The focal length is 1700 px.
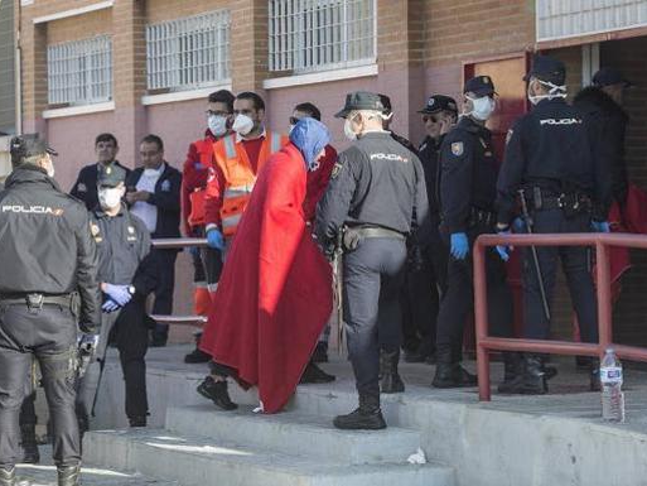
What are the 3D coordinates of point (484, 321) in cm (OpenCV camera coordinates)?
(92, 44, 966)

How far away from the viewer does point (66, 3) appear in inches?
762

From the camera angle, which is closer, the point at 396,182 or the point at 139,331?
the point at 396,182

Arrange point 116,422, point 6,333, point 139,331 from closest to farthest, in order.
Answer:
point 6,333
point 139,331
point 116,422

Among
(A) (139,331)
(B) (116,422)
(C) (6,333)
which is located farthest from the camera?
(B) (116,422)

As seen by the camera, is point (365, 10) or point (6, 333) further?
point (365, 10)

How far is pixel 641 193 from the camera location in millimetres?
11877

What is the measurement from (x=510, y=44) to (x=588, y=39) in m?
0.96

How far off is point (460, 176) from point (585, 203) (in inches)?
31.8

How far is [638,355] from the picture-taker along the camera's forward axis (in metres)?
8.41

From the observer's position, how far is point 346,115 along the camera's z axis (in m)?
9.83

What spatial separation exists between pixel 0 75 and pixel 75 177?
2.67m

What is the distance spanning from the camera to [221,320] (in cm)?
1074

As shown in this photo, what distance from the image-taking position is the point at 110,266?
11.3 meters

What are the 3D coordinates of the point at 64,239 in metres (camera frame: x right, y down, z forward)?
(-1.43, -0.02, 9.46)

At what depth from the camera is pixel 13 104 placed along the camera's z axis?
20.8 meters

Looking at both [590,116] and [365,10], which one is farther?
[365,10]

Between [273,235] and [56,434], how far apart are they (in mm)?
1866

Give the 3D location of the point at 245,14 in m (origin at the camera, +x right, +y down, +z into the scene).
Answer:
(-0.74, -2.16, 16.10)

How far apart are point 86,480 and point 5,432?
1.45 m

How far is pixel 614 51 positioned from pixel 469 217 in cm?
276

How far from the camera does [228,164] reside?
11.8 m

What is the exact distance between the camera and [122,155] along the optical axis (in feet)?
59.9
